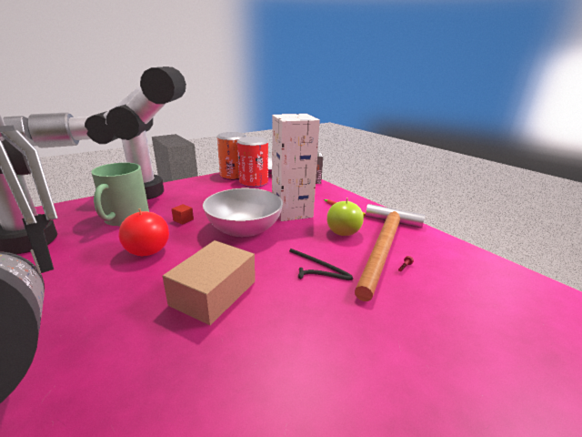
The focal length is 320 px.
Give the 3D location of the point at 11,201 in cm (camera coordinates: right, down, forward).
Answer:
(-42.5, -2.6, 48.9)

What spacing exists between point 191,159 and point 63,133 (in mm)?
1373

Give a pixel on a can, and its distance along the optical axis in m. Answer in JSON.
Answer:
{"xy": [253, 161], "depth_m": 0.763}

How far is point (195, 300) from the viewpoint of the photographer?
1.252 ft

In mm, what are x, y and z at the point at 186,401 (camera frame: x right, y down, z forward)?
(-98, 172, 303)

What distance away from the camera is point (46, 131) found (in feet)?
2.259

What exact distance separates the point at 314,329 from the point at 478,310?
0.223 meters

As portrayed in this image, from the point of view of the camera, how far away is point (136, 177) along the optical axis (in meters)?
0.591

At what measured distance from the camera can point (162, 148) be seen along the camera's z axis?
202.6 cm

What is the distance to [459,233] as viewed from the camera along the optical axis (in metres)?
2.585

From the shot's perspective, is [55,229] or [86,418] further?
[55,229]

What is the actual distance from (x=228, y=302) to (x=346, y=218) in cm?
25.1

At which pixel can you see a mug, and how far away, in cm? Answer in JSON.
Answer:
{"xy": [118, 191], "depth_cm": 57.4}

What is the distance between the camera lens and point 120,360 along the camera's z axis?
0.341 m

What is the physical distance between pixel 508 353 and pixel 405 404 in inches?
5.92

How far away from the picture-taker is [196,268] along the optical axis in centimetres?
40.9

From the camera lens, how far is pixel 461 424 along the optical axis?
29.0 centimetres

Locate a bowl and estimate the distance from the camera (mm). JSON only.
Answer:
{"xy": [243, 209], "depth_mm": 644}

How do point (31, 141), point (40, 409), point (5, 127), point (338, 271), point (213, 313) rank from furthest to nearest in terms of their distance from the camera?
point (31, 141) > point (338, 271) > point (213, 313) > point (40, 409) > point (5, 127)

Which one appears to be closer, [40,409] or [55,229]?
[40,409]
